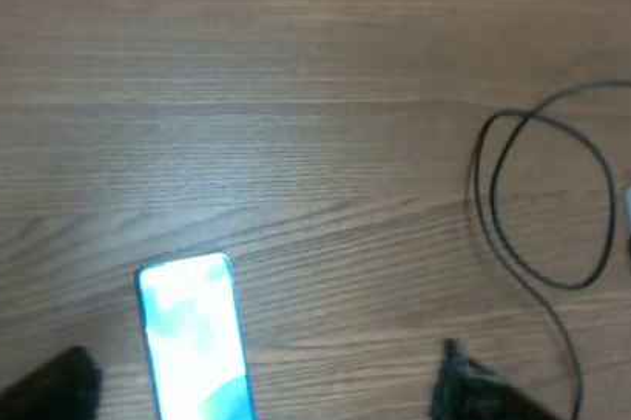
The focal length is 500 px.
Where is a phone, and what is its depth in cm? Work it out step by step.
Location: (195, 342)
Edge pixels: (151, 368), (244, 352)
Apparent size = sqrt((244 - 151)**2 + (368 - 352)**2) = 94 px
Real size ~ 7.4 cm
Distance = focal length * real size / apparent size = 500 * 7.4 / 94 = 39.4 cm
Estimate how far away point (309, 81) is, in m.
0.475
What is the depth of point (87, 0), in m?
0.421
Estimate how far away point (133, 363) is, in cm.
39.4
